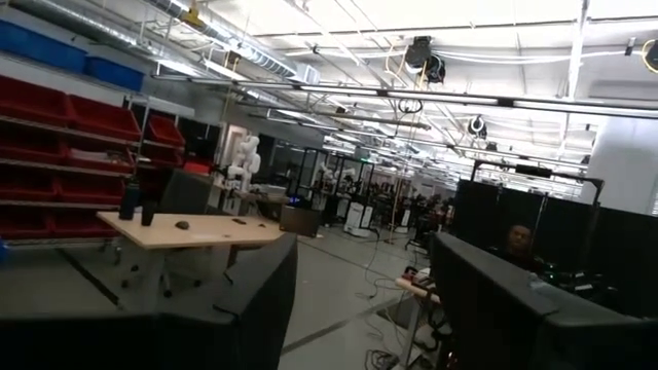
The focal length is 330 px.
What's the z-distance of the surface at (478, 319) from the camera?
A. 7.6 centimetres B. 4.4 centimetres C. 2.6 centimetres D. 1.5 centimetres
A
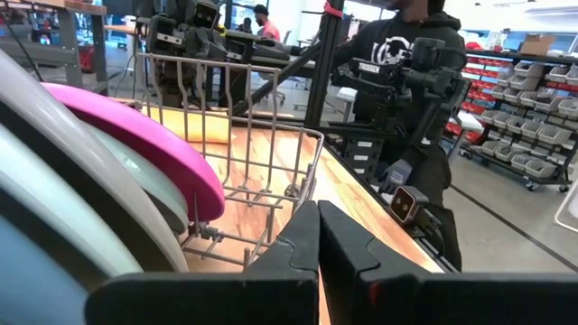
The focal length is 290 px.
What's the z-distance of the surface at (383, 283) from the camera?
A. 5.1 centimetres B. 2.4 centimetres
A
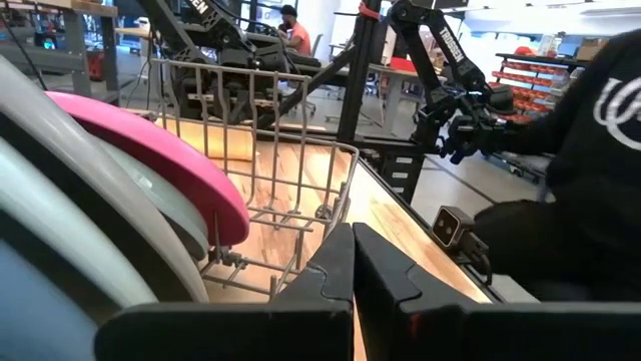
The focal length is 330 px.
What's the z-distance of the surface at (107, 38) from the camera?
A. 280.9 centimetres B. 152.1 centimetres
A
